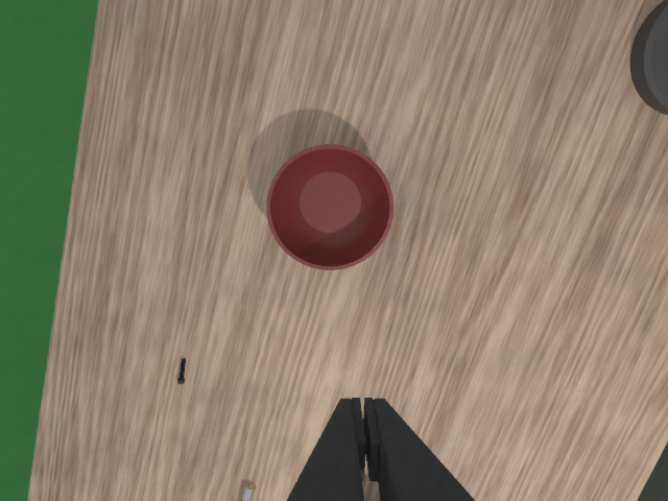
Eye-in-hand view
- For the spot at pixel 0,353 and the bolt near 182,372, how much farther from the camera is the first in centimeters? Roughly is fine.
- 87cm
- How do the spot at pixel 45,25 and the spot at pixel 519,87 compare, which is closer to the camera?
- the spot at pixel 519,87
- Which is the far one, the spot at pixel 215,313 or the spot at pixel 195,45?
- the spot at pixel 215,313
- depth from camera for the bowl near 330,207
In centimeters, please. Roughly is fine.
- 39cm
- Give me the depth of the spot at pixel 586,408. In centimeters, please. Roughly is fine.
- 44cm
